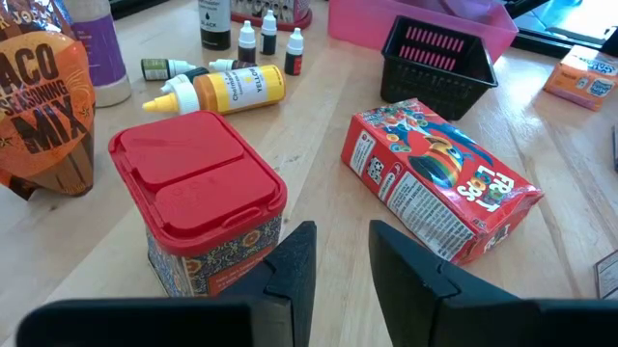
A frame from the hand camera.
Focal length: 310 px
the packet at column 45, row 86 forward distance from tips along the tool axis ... 7.0cm
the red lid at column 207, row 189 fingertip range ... 5.0cm
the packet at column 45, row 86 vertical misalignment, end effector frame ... 4.5cm up
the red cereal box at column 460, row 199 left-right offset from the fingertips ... 7.8cm right
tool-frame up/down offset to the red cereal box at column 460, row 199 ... 2.0cm down
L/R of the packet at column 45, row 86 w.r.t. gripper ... left
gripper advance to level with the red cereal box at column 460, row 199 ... 7.3cm
